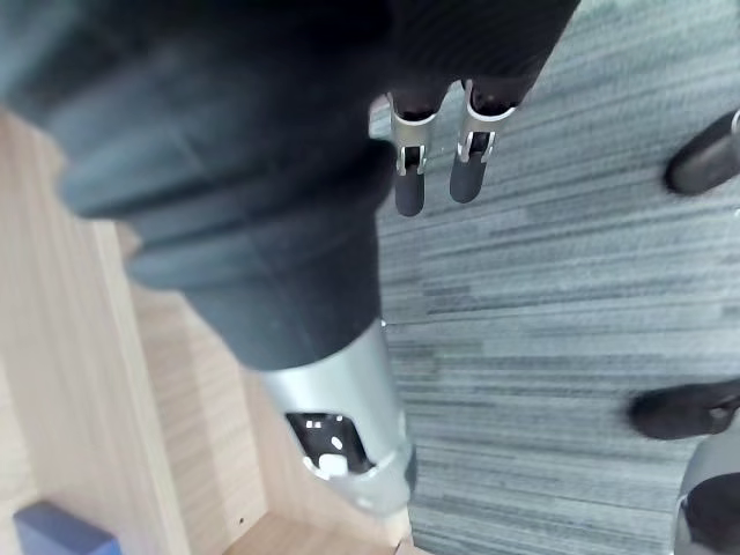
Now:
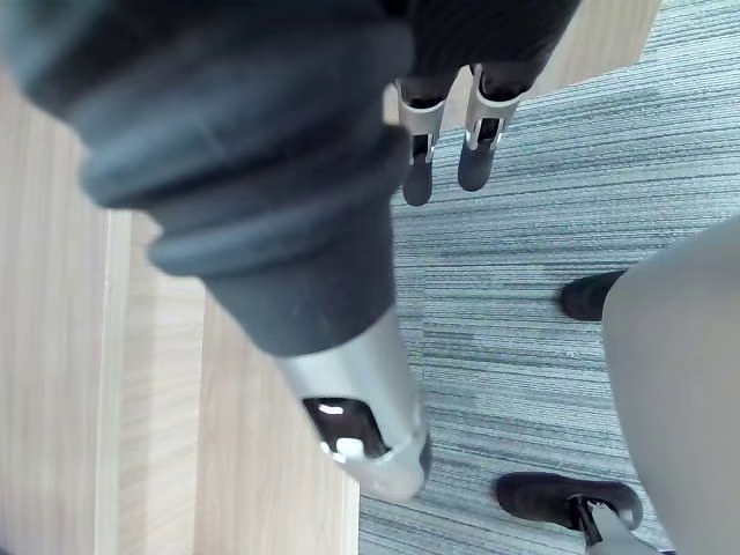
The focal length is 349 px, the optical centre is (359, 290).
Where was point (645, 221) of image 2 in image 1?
[620, 141]
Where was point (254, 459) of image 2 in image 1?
hidden
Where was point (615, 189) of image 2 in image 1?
[585, 114]
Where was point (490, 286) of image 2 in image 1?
[478, 238]
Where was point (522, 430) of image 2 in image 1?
[528, 366]
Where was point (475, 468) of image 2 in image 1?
[493, 407]
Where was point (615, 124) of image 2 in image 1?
[576, 44]
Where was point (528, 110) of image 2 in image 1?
hidden
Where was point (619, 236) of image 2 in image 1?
[595, 162]
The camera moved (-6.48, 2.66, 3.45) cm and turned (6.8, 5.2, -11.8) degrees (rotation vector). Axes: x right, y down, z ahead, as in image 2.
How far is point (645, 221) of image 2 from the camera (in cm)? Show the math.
Match in image 1: (620, 141)
Lens distortion: small
Without the rotation = (620, 141) rotated by (-6.8, -5.2, 11.8) degrees = (585, 242)
Parallax in x = 585 − 645 = -60 px
Pixels from centre = 585 − 359 = 226 px
Depth = (focal length × move right − pixels from centre × move ahead) ÷ parallax = (349 × (-6.48) − 226 × 3.45) ÷ (-60) = (-2261.52 − 779.7) ÷ (-60) = -3041.22 ÷ (-60) = 50.7 cm
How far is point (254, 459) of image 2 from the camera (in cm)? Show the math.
Match in image 1: hidden, so can't triangulate
Estimated depth ≈ 67.7 cm
